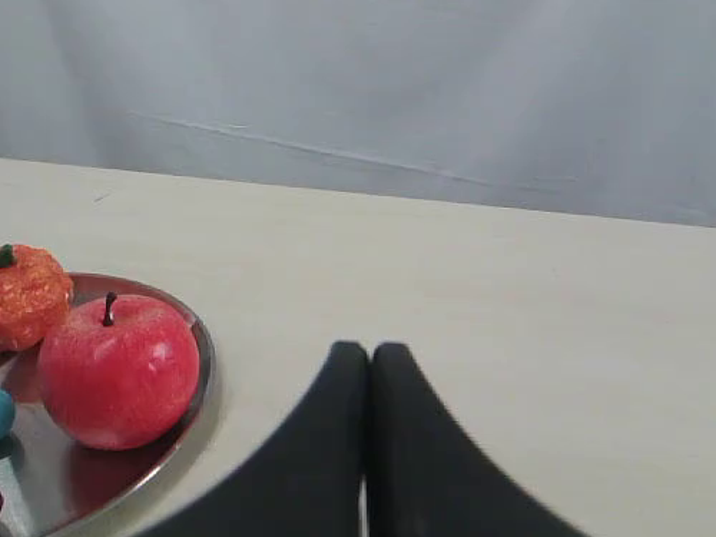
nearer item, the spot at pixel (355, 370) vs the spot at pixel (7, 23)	the spot at pixel (355, 370)
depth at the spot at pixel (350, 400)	10 centimetres
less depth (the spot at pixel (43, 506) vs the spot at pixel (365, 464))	the spot at pixel (365, 464)
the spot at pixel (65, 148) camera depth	123 centimetres
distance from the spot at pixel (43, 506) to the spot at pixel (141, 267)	25 centimetres
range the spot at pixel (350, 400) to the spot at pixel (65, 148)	126 centimetres
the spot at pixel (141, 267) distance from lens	59 centimetres
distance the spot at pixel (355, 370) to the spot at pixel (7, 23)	125 centimetres
